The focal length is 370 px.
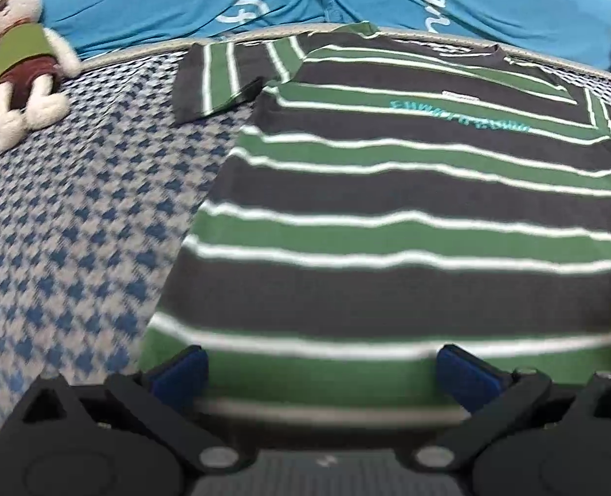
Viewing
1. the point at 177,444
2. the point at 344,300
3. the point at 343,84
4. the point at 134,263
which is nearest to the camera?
the point at 177,444

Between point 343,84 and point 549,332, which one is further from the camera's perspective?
point 343,84

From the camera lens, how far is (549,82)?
35.5 cm

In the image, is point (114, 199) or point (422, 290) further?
point (114, 199)

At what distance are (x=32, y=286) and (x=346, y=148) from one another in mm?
246

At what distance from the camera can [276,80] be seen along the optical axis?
13.13 inches

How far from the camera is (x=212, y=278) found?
0.624 feet

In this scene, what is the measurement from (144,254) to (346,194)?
5.20 inches

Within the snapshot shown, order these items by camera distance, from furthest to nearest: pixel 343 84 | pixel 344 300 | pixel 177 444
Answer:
pixel 343 84
pixel 344 300
pixel 177 444

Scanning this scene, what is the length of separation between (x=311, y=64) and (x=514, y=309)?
298 mm

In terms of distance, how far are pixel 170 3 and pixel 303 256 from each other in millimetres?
475

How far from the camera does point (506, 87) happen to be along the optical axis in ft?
1.095

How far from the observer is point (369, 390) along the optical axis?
149 millimetres

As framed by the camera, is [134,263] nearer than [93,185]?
Yes

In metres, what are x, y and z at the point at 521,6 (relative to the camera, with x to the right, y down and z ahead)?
(0.335, -0.392, 0.411)

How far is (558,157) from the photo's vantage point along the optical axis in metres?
0.269

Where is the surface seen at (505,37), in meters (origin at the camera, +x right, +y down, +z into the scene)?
(0.306, -0.336, 0.441)

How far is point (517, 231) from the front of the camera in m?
0.208

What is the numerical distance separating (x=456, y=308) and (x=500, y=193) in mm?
112

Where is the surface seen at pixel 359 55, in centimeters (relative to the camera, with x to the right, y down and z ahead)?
(5.5, -20.6, 35.0)

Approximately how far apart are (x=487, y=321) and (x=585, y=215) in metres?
0.147

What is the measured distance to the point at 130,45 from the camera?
0.450 m

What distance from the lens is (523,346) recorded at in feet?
0.513
